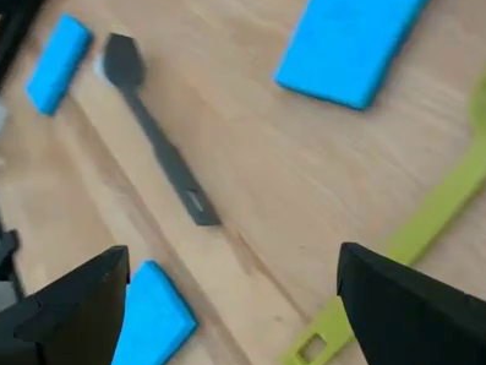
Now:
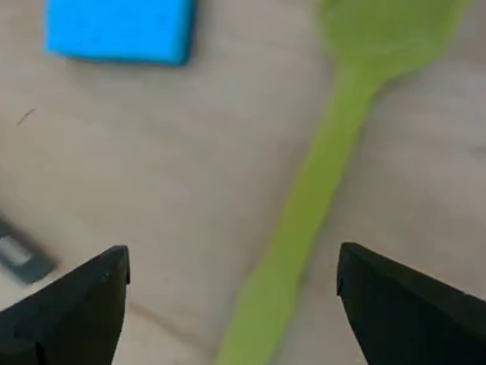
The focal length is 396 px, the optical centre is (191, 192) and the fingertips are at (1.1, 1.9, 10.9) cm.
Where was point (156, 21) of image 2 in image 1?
[352, 76]
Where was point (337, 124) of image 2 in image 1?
[462, 174]
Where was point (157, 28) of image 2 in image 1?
[352, 82]
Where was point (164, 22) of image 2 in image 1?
[359, 79]
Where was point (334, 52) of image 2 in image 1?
[476, 123]
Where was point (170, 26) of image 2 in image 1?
[363, 82]
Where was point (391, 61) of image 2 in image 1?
out of view
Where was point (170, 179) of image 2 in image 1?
[324, 187]
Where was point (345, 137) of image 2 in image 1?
[466, 185]
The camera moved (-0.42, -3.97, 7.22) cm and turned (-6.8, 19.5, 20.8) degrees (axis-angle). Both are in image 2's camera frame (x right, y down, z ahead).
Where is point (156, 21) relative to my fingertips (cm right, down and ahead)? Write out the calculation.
Match in image 1: (352, 76)
Lens distortion: small, but the shift is too small to rely on once the turn is undone
Depth ≈ 15.0 cm
Right of the camera = (x − centre x) × depth ÷ focal length = (156 − 191) × 15.0 ÷ 396 = -1.3 cm
Down from the camera = (y − centre y) × depth ÷ focal length = (21 − 192) × 15.0 ÷ 396 = -6.5 cm
Offset = (right, down, depth) − fingertips = (-1.3, -6.5, 15.0) − (1.1, 1.9, 10.9) = (-2.4, -8.4, 4.1) cm
If I closed now, would that point be between the fingertips? no
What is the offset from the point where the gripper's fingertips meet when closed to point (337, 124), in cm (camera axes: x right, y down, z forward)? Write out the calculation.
Match in image 1: (462, 174)
Lens distortion: small
With the camera's turn undone = (462, 174) rotated by (6.8, -19.5, -20.8) degrees = (275, 71)
Shift in x = 275 − 337 = -62 px
Pixels from centre = 275 − 191 = 84 px
Depth = (focal length × move right − pixels from centre × move ahead) ÷ shift = (396 × (-0.42) − 84 × 7.22) ÷ (-62) = (-166.32 − 606.48) ÷ (-62) = -772.8 ÷ (-62) = 12.5 cm
Right of the camera = (x − centre x) × depth ÷ focal length = (337 − 191) × 12.5 ÷ 396 = 4.6 cm
Down from the camera = (y − centre y) × depth ÷ focal length = (124 − 192) × 12.5 ÷ 396 = -2.1 cm
Offset = (right, down, depth) − fingertips = (4.6, -2.1, 12.5) − (1.1, 1.9, 10.9) = (3.5, -4.0, 1.6) cm
If I closed now, would that point be between the fingertips? no
